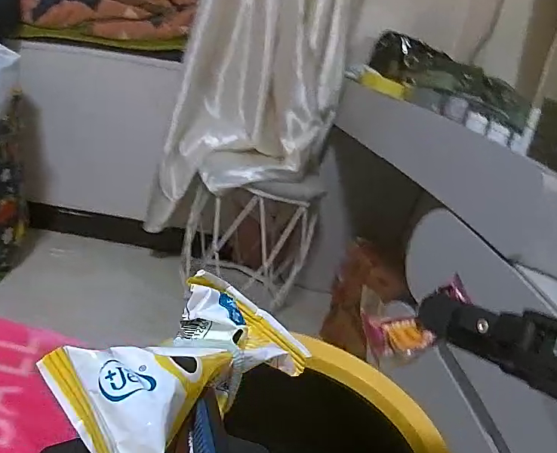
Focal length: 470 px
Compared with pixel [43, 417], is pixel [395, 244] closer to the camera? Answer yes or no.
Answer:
No.
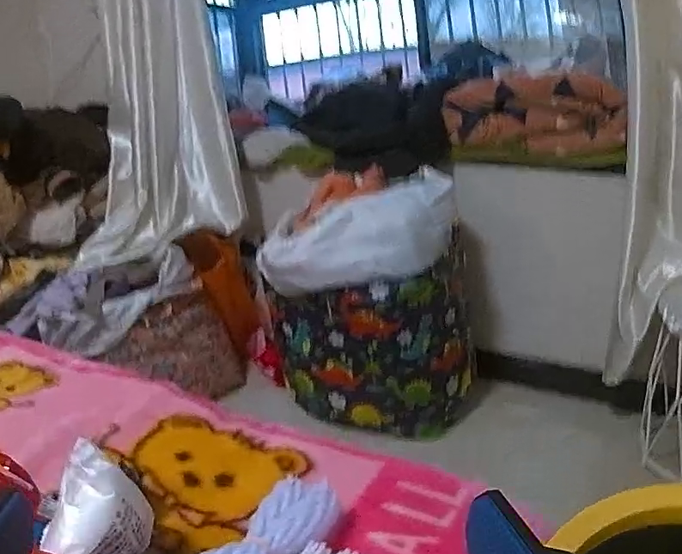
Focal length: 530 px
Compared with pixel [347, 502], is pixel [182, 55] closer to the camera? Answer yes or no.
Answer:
No.
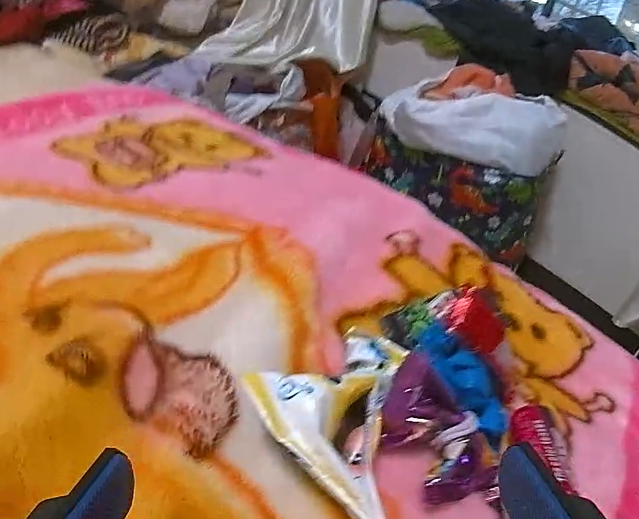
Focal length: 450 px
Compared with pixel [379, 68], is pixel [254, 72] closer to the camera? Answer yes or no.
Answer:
Yes.
